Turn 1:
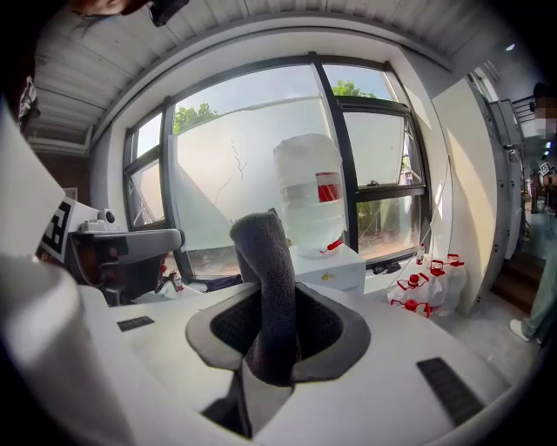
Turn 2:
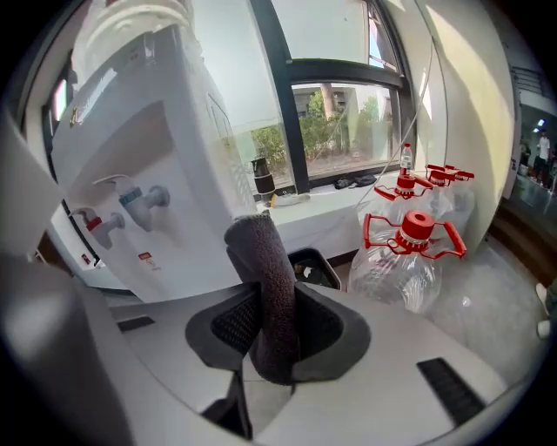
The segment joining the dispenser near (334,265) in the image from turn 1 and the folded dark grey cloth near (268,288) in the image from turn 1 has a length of 0.416 meters.
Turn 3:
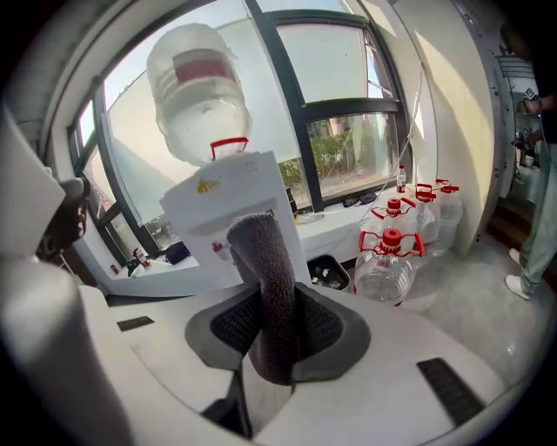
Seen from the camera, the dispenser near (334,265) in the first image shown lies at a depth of 0.433 meters.
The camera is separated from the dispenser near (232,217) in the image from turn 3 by 0.299 meters.
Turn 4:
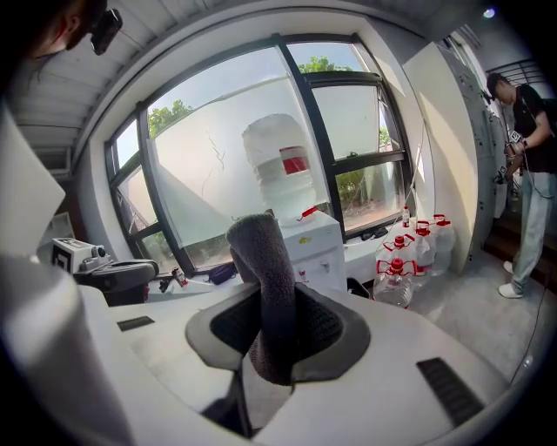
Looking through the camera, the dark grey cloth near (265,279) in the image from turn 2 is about 0.089 meters away.
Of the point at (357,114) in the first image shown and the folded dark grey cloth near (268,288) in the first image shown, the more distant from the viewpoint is the point at (357,114) in the first image shown.
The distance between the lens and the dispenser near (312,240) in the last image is 0.517 meters.
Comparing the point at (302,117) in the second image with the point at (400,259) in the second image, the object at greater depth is the point at (302,117) in the second image.
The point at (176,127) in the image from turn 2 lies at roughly 0.089 meters from the camera.
